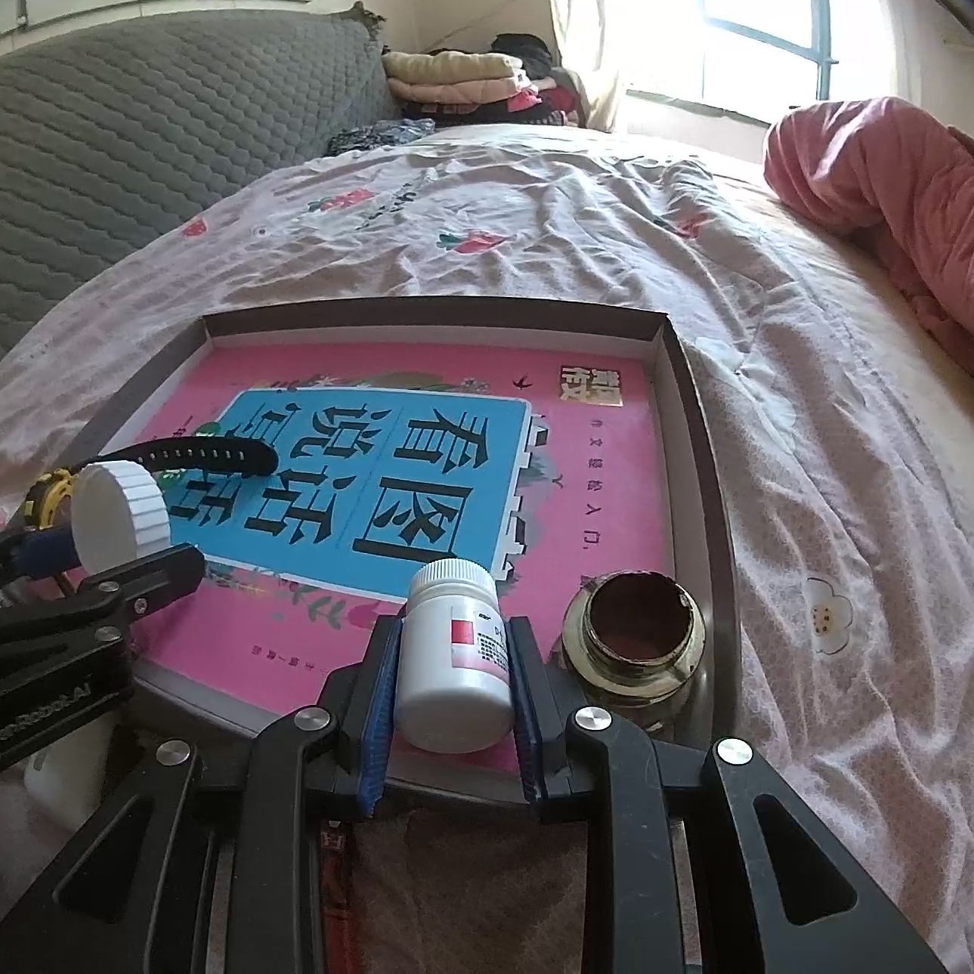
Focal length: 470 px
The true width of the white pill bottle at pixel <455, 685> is 0.024 m.
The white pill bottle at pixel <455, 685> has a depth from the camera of 0.089 m.
